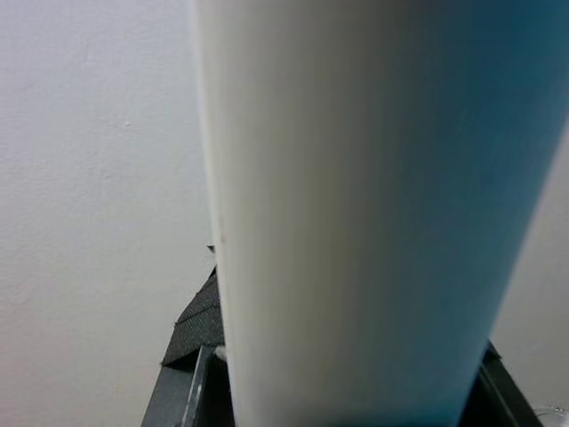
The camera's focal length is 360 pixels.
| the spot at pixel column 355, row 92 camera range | 41 mm |
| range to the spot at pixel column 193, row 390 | 63 mm |
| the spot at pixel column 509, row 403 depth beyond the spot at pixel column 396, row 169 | 21 mm |
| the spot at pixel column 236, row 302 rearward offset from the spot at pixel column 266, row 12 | 22 mm |
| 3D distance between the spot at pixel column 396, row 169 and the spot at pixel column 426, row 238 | 10 mm |
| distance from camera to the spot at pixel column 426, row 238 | 45 mm |
